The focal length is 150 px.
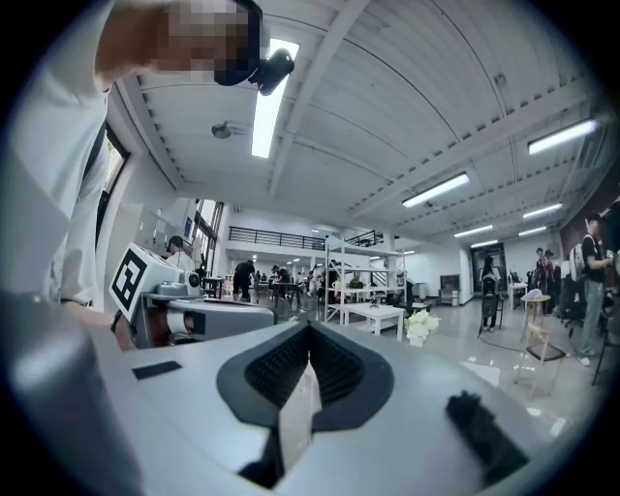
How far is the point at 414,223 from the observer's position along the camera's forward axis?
3.95 metres

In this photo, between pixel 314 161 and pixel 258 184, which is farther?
pixel 258 184

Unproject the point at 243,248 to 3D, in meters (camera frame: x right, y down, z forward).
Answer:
(-2.828, -0.049, 5.780)

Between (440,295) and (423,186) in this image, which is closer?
(423,186)

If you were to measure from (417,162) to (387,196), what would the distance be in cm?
82.4

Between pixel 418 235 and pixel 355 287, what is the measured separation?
3.63 meters

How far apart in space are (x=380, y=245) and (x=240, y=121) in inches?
257.85

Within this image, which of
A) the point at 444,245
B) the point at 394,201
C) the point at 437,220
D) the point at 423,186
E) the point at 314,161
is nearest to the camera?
the point at 314,161

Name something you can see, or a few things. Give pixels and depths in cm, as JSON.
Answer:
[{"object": "flowers", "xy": [420, 325], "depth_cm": 42.1}]

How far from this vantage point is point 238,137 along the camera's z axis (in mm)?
1507

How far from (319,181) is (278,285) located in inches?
131.54

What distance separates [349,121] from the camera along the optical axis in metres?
1.32

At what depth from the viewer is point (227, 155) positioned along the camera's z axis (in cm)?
180.2

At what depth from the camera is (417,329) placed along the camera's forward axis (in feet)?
1.39

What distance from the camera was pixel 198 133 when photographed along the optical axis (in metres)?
1.31

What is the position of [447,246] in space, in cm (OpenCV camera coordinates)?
(529.5, -12.3, 449.5)

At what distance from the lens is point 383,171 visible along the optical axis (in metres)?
2.08

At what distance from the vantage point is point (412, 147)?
1.52 m
